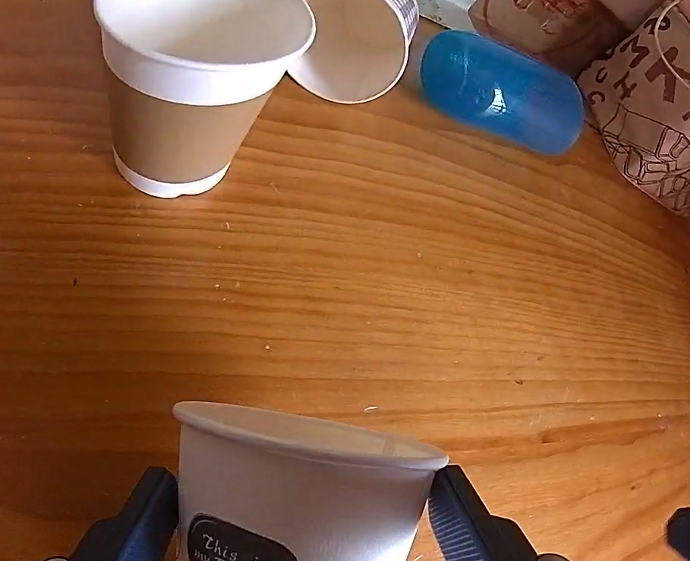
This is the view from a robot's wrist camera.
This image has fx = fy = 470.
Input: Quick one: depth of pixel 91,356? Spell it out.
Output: one hundred forty-five millimetres
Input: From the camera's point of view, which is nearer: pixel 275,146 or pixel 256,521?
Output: pixel 256,521
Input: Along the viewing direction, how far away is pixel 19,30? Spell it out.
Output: one hundred eighty-six millimetres
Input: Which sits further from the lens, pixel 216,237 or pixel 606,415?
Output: pixel 606,415
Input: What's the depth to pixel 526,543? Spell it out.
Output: seventy-seven millimetres
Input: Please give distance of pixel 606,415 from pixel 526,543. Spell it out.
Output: two hundred twenty-one millimetres
